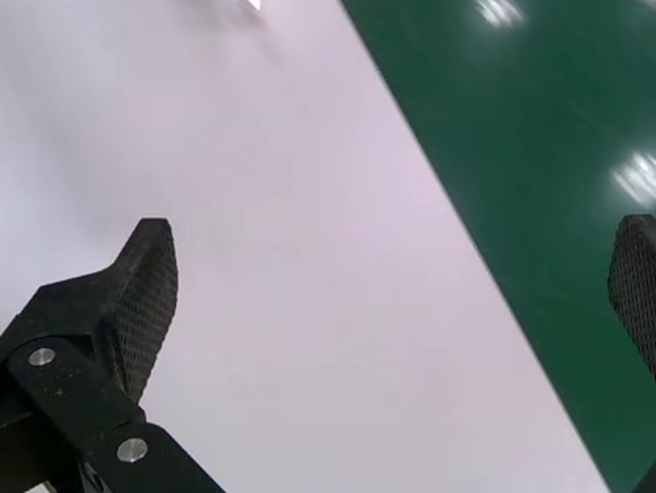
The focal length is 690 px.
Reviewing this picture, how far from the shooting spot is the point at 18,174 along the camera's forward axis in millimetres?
651

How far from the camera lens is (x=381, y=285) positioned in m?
0.604

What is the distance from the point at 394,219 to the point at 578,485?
0.271 meters

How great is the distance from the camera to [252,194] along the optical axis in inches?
25.72

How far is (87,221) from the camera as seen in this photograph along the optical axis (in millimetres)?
627

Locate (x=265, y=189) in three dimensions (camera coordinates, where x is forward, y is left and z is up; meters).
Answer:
(0.657, 0.060, 0.055)

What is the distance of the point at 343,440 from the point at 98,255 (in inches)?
10.40

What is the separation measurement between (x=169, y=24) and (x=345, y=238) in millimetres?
354

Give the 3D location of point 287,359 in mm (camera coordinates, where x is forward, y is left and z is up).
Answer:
(561, 32, -90)

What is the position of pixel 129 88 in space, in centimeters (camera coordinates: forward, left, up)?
(72.1, 20.8, 16.6)

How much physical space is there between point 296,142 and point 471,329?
0.257m

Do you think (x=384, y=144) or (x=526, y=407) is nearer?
(x=526, y=407)

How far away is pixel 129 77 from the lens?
2.400 feet

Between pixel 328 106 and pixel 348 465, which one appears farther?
pixel 328 106

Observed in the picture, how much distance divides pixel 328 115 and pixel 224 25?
0.183 metres

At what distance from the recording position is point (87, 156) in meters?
0.667

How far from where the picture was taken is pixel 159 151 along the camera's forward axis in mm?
675

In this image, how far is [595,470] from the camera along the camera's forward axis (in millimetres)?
523

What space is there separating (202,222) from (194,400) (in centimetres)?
16.8

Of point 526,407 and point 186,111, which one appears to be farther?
point 186,111

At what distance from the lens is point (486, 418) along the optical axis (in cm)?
54.3
